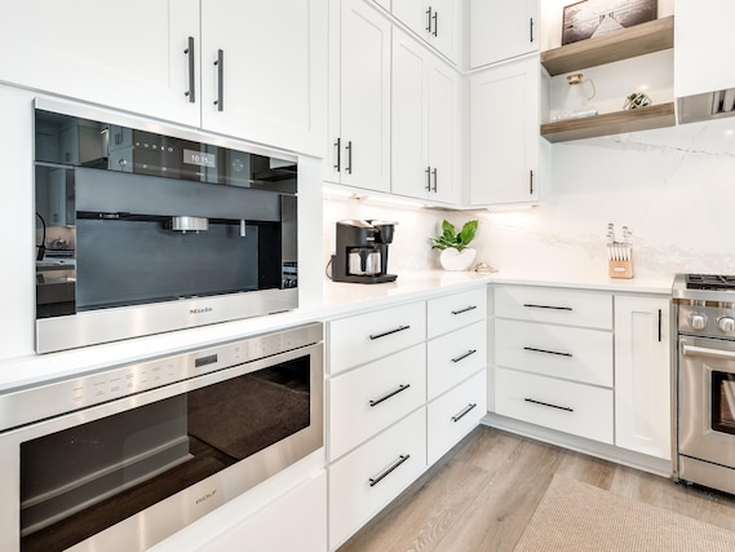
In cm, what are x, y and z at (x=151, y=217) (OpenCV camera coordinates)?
(-53, -14, 104)

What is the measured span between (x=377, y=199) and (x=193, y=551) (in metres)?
1.88

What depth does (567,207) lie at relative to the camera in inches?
107

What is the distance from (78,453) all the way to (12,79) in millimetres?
740

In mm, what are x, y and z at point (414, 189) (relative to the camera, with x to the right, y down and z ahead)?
(261, -482, 2312)

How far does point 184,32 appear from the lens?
1.08m

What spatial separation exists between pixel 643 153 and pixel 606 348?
1239 mm

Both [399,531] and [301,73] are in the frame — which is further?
[399,531]

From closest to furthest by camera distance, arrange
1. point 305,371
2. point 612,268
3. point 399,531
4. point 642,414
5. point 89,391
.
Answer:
point 89,391 → point 305,371 → point 399,531 → point 642,414 → point 612,268

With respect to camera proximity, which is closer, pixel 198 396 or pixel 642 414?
pixel 198 396

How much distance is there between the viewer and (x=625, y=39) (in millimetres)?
2227

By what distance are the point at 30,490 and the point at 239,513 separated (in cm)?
51

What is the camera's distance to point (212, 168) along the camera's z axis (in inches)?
44.8

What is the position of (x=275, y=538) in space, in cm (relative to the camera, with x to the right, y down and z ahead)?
(-27, 76, 122)

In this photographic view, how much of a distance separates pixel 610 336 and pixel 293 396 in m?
1.64

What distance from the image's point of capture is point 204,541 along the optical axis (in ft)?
3.49

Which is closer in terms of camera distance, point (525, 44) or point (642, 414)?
point (642, 414)

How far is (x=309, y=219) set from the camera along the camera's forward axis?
1421 millimetres

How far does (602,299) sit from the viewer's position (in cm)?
207

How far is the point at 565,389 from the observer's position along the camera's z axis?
7.26 ft

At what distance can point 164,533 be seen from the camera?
3.28 ft

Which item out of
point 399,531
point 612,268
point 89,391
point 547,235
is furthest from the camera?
point 547,235

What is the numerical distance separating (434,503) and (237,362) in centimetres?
122
